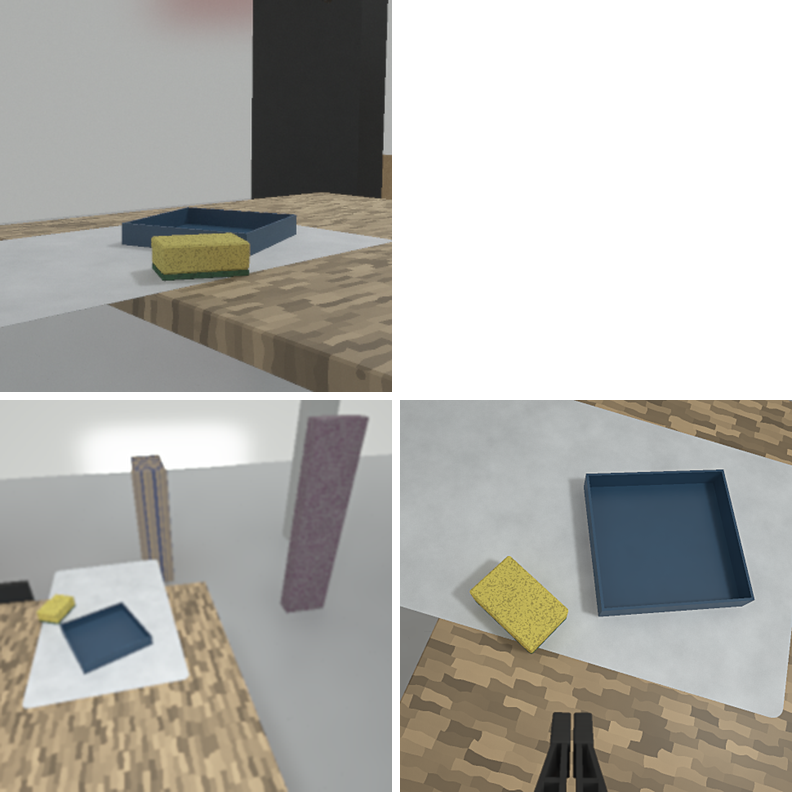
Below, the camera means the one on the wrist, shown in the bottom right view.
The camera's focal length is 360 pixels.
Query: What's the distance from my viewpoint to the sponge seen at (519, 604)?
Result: 357 mm.
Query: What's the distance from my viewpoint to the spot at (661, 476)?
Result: 437 mm.
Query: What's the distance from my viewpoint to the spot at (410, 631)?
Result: 1012 mm.
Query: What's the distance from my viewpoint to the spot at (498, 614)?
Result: 351 mm.
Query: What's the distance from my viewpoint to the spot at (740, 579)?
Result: 420 mm.
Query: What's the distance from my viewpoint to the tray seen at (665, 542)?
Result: 432 mm.
